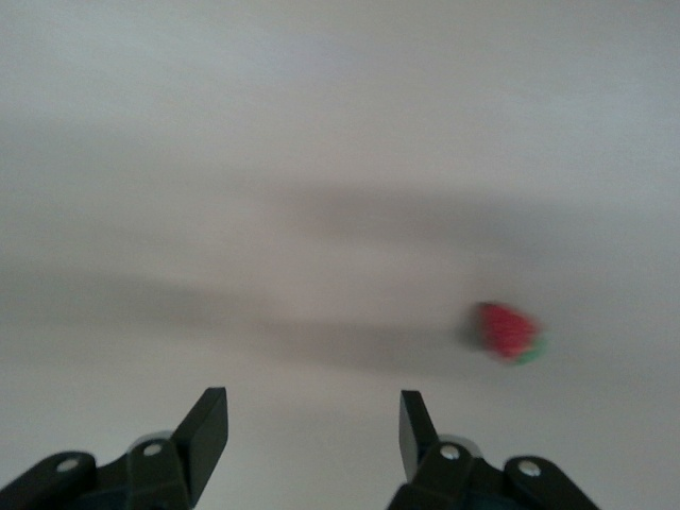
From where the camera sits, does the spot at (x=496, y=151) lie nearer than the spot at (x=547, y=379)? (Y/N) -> Y.
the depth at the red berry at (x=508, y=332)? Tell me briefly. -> Roughly 24.7 centimeters.
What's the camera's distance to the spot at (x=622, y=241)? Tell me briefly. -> Estimated at 25.4 centimeters.
